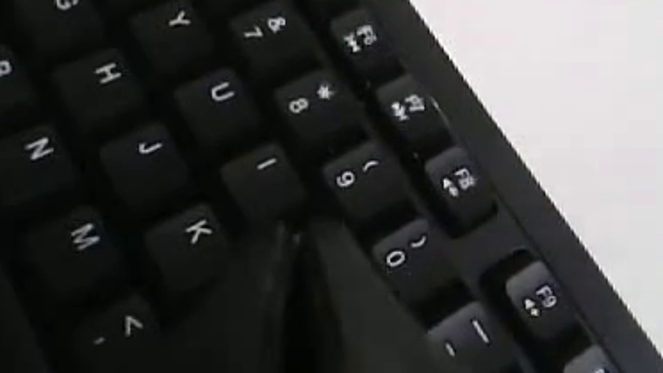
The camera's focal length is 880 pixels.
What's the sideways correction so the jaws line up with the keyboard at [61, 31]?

4.6 cm to the left, approximately.

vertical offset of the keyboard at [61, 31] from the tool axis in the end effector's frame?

It's 2.1 cm up in the gripper's frame.

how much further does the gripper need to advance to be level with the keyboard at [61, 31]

7.2 cm or so.

